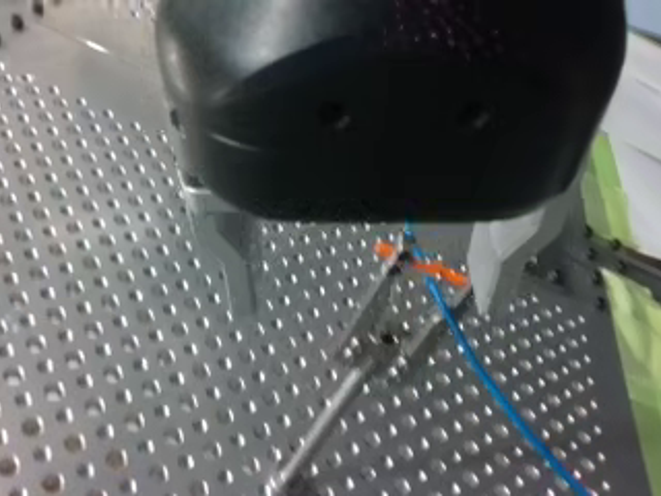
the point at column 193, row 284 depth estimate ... 37.1 cm
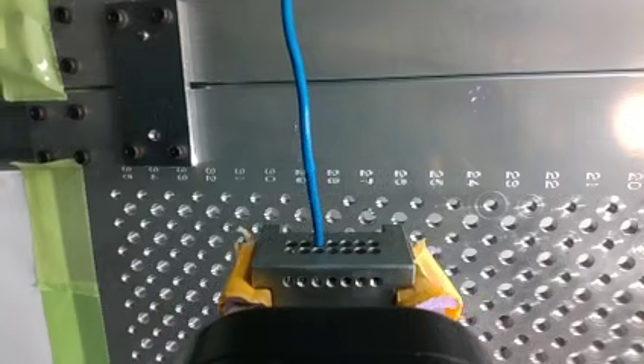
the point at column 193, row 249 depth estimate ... 30.6 cm
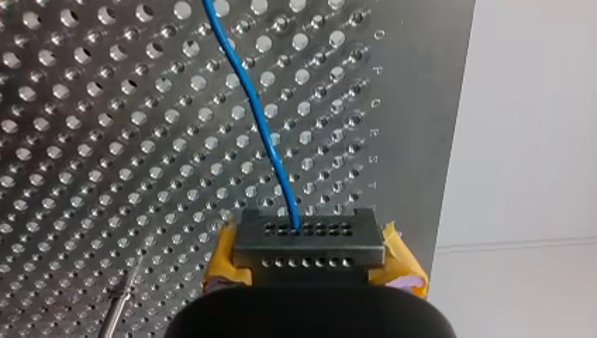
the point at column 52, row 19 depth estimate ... 22.4 cm
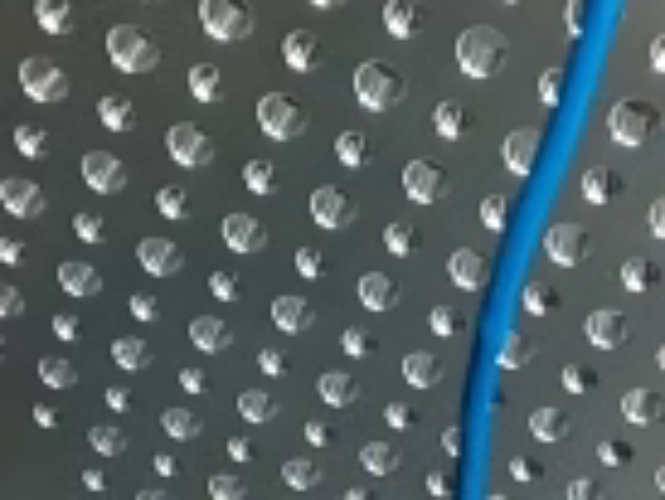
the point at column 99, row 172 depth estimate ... 29.0 cm
